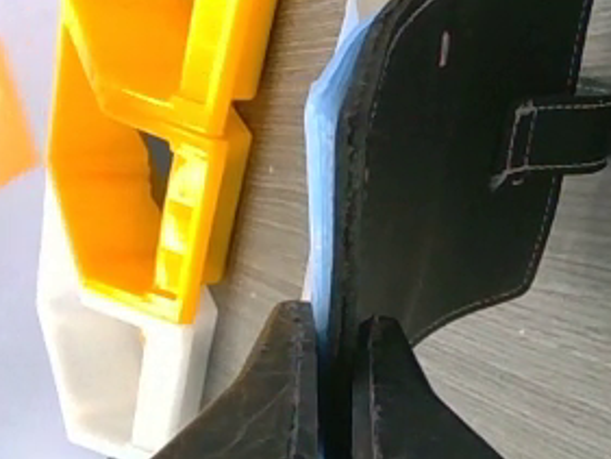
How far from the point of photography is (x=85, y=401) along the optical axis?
24.46 inches

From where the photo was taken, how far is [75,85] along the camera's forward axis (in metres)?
0.612

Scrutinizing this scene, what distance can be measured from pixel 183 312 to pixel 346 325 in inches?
16.31

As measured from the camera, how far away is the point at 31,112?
2.597 feet

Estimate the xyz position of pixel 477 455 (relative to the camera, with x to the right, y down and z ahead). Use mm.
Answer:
(16, 21, 86)

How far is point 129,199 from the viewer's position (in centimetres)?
61.9

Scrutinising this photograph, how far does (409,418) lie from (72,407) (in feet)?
1.824

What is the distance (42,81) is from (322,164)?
70.8cm

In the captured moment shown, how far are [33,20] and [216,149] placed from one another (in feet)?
1.211

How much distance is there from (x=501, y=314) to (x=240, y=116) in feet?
0.767

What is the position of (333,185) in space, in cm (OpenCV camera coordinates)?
(0.4, -0.6, 12.3)

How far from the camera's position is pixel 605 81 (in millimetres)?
260

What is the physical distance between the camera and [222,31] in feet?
1.471

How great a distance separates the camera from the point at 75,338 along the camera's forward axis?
2.154 ft

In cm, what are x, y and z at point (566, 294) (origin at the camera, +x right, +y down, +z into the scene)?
(7.8, 1.9, 27.7)

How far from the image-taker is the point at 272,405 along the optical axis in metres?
0.100

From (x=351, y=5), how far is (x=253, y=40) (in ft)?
0.267

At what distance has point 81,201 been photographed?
605 millimetres
